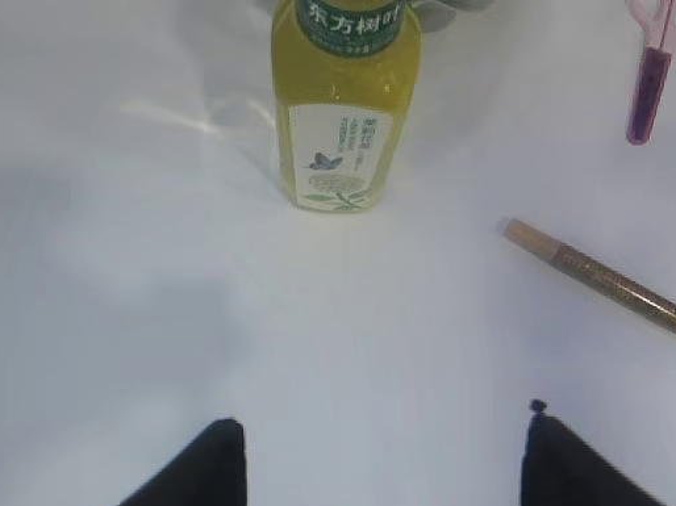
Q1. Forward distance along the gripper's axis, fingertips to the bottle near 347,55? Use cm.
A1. ~15.5 cm.

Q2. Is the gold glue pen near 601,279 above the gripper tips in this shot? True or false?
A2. True.

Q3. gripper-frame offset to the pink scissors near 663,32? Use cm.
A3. Right by 19.0 cm / up by 8.0 cm / forward by 37.3 cm.

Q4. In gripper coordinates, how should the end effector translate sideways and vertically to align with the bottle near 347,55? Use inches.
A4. Left by 0.5 in / up by 2.7 in.

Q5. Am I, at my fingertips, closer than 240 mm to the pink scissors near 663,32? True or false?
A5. False.

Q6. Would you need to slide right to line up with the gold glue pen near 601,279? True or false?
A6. True.

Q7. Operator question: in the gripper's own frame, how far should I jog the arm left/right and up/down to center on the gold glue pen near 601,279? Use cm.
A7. Right by 13.0 cm / down by 5.6 cm.

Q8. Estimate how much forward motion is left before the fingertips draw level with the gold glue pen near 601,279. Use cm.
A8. ~25.9 cm.

